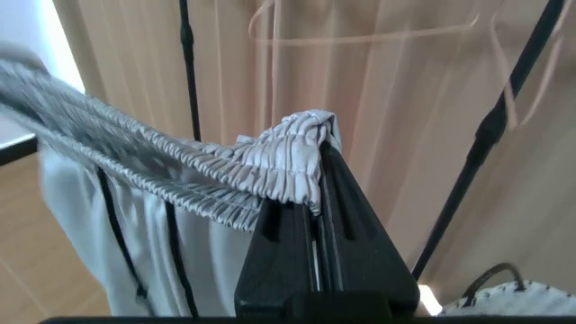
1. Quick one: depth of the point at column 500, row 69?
25.1 in
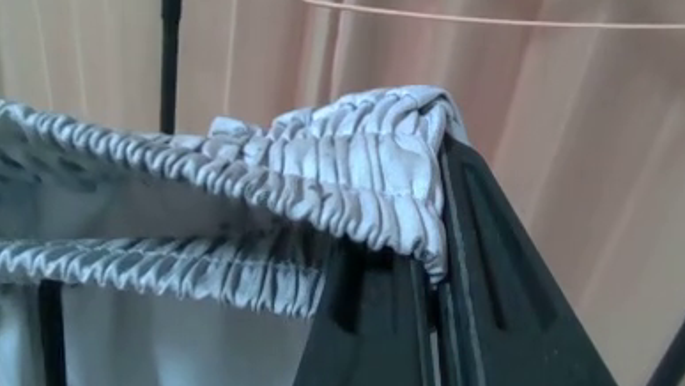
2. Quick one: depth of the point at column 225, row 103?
44.4 in
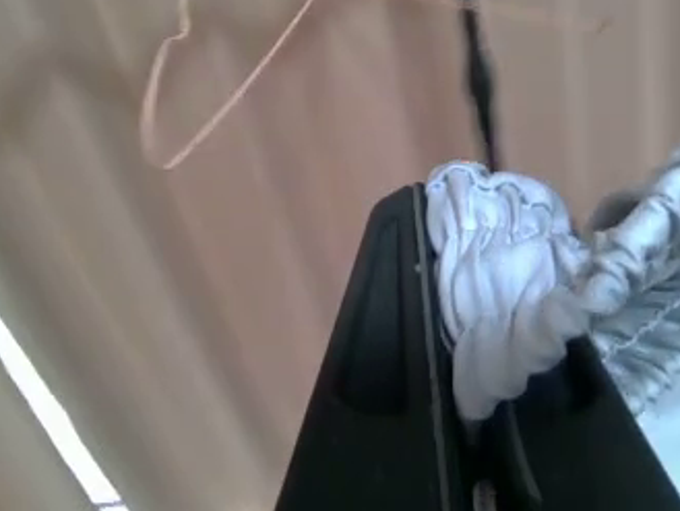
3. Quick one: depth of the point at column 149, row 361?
41.5 in
